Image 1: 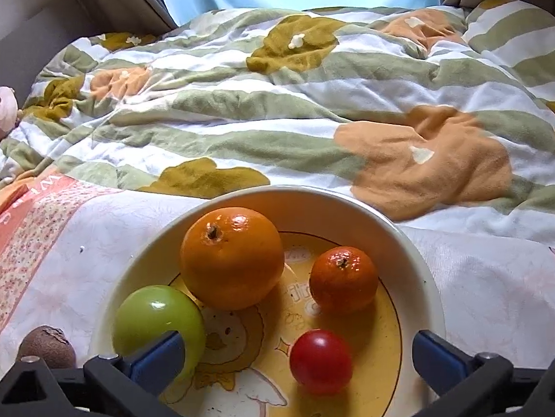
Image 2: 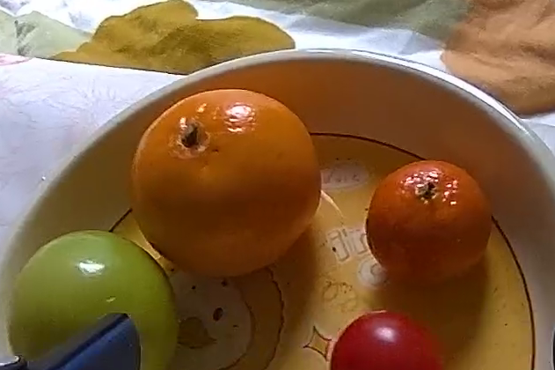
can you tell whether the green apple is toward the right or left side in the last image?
Left
